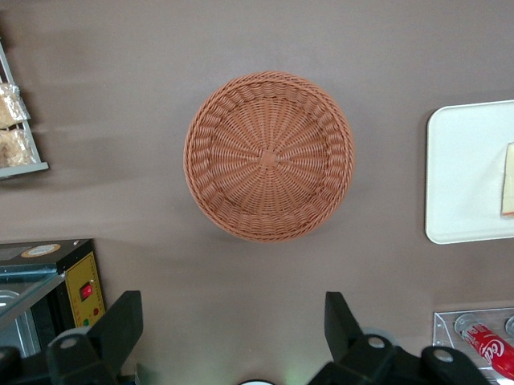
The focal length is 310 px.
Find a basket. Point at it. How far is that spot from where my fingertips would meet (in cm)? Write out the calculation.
Where the fingertips would meet: pixel (236, 296), depth ≈ 16.3 cm
Basket: pixel (268, 151), depth ≈ 57.3 cm
Forward = object depth − fingertip depth = 57.3 − 16.3 = 41.0 cm
Right of the fingertips ≈ 2.9 cm
Down from the fingertips ≈ -13.5 cm
Straight-line distance = √(forward² + right² + down²) = √(41.0² + 2.9² + (-13.5)²) = 43.3 cm
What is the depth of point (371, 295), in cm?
65.1
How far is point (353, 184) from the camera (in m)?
0.599
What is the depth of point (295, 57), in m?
0.549
